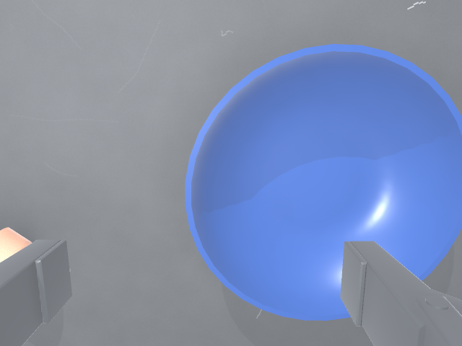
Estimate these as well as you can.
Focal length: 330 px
The TCP must translate sideways to align with the bowl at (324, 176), by 63 mm right.
From the fingertips, the distance to the surface at (448, 182) comes to 138 mm.
Moving straight along its axis, the tool tip reaches the level of the bowl after 86 mm.
The surface at (180, 3) lies roughly 137 mm from the fingertips.
The surface at (100, 255) appears at a camera distance of 209 mm.
The side offset from the fingertips to the surface at (100, 255) works out to 74 mm left.
